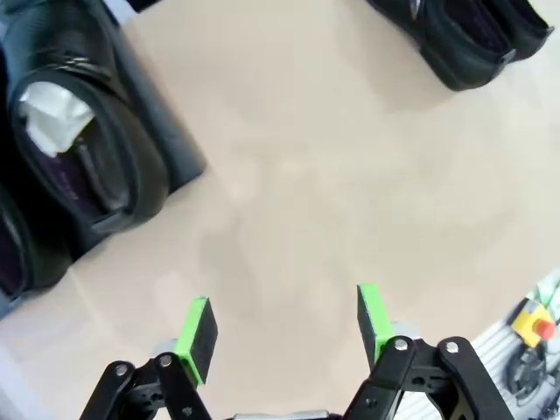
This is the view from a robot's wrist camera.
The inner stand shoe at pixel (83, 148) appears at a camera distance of 21.8 cm.
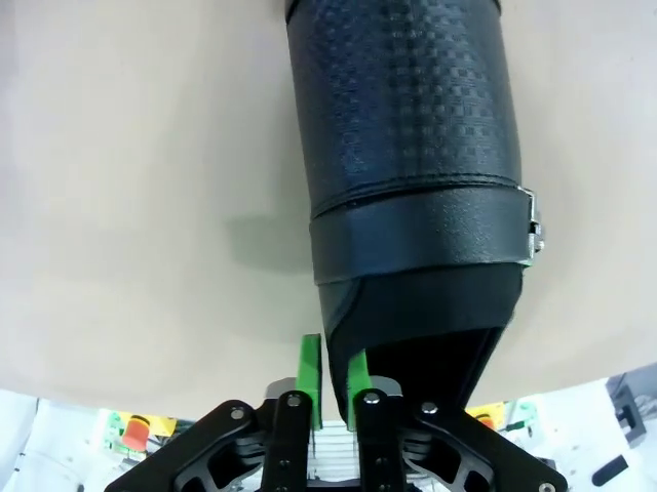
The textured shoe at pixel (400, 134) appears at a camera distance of 9.9 cm.
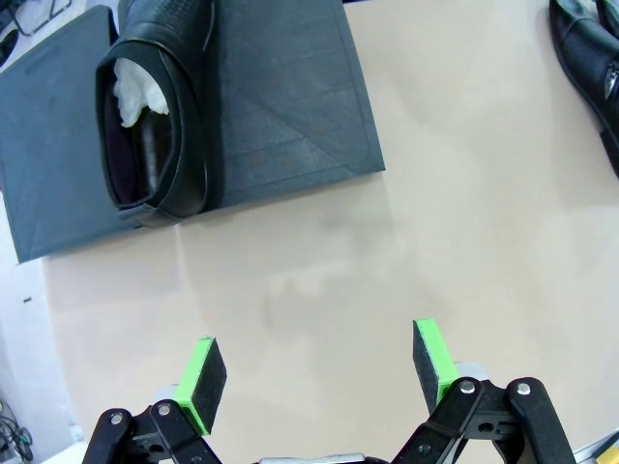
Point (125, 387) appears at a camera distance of 36.7 cm.
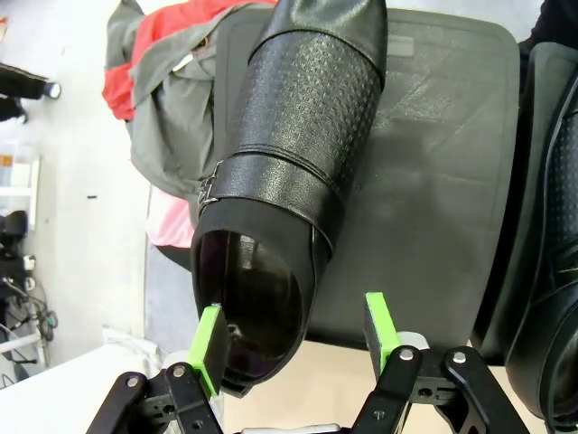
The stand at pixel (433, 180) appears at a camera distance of 20.3 cm.
